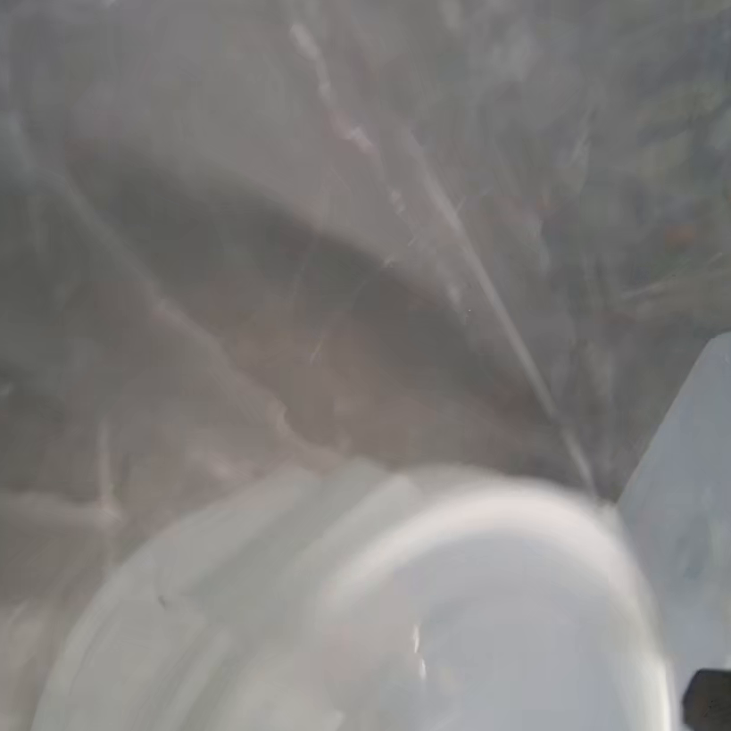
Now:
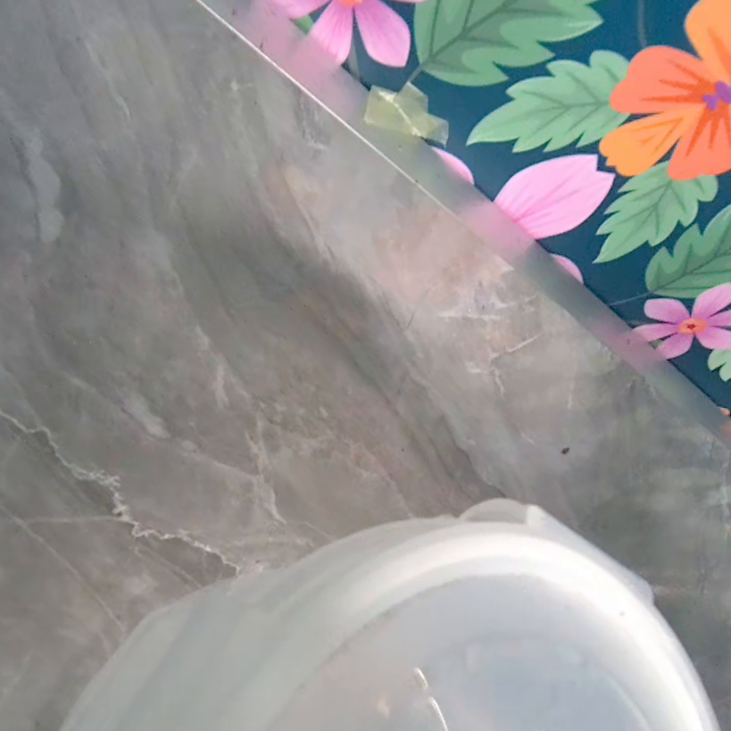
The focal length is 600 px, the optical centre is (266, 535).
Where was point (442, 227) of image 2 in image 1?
out of view
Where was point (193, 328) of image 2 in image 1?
out of view
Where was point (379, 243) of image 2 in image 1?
out of view
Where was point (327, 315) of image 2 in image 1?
out of view
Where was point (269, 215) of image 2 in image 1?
out of view
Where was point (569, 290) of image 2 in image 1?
out of view
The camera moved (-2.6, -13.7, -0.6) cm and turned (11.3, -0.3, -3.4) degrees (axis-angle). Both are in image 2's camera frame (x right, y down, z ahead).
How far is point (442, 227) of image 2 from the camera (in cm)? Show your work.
Same point in image 1: out of view, so can't triangulate
Estimated depth ~ 22.5 cm
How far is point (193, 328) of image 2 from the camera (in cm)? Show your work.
Same point in image 1: out of view, so can't triangulate
Estimated depth ~ 16.8 cm
